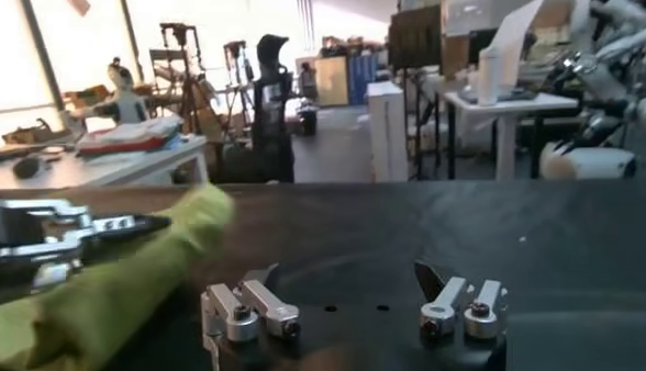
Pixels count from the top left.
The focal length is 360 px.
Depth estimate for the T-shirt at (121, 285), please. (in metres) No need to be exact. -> About 0.30 m.
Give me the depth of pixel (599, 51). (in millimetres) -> About 2141 mm.
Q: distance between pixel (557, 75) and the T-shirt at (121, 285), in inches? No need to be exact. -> About 106 in.
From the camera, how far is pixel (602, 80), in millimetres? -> About 2194 mm.
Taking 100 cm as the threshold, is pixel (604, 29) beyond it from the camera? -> Yes.
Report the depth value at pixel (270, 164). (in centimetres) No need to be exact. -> About 209 cm.
